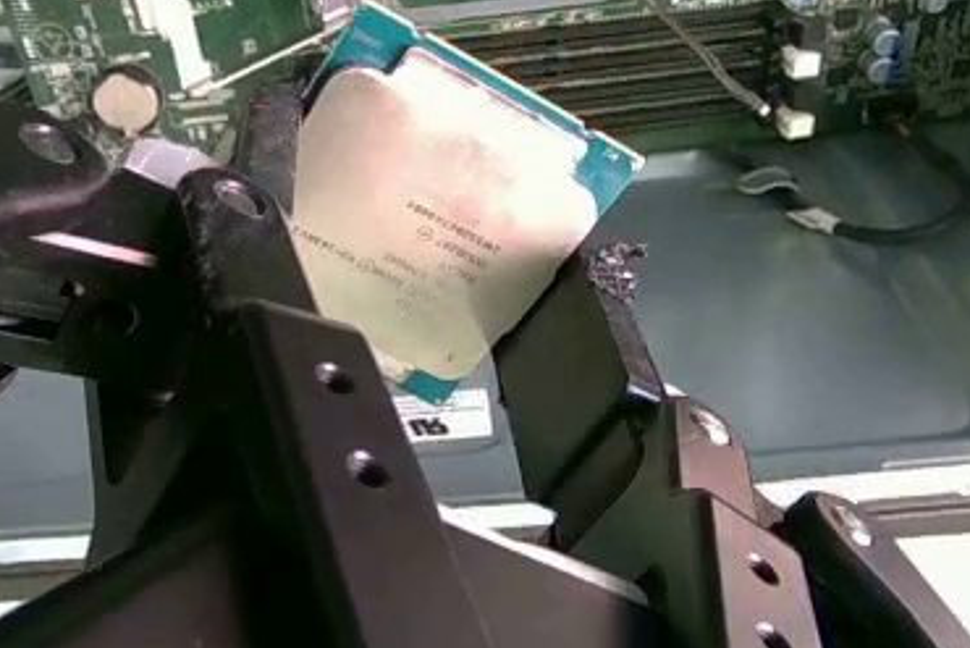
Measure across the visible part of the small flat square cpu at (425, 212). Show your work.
Actual size ≈ 4.1 cm
Edges: (299, 137), (547, 285)
Apparent size = sqrt((547 - 299)^2 + (285 - 137)^2) = 289 px
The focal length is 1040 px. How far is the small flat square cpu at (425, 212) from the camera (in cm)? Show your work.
Depth = focal length * actual size / apparent size = 1040 * 4.1 / 289 = 14.8 cm
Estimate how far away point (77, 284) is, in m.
0.108
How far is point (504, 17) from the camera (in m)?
0.306
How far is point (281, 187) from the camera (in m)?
0.126
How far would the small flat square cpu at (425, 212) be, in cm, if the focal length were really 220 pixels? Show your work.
Depth = focal length * actual size / apparent size = 220 * 4.1 / 289 = 3.1 cm
